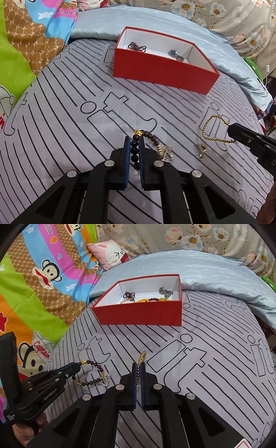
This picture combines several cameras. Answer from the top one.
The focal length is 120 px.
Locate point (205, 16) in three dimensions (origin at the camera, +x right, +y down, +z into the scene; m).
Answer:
(0.637, -0.870, 0.741)

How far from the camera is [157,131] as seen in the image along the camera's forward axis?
0.596 feet

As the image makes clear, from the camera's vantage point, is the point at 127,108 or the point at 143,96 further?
the point at 143,96

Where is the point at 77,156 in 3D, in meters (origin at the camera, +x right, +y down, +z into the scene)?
(-0.076, 0.057, 0.136)

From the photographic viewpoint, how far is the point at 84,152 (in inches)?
5.57

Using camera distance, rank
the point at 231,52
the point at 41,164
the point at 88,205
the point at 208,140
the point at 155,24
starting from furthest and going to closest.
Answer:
the point at 231,52 > the point at 155,24 > the point at 208,140 > the point at 41,164 > the point at 88,205

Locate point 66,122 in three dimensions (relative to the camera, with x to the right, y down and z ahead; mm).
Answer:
(-105, 16, 158)

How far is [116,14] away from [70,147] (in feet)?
2.19

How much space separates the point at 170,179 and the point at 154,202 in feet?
0.30

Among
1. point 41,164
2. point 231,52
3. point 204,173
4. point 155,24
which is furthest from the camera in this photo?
point 231,52

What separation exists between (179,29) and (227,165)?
66.9 centimetres

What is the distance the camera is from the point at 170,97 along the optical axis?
0.758 feet

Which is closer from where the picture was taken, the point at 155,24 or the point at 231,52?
the point at 155,24

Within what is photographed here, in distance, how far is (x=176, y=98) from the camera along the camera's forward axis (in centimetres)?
23.3

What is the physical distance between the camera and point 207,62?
0.872 feet

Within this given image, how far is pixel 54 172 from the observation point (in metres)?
0.11

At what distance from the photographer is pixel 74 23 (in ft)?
1.05

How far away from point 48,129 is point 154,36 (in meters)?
0.36

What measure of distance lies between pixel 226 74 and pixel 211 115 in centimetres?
32.2

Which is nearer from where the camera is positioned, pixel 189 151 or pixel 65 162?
pixel 65 162

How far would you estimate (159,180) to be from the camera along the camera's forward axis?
0.229 ft

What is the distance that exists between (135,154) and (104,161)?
0.04 metres

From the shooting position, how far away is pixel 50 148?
0.13 m
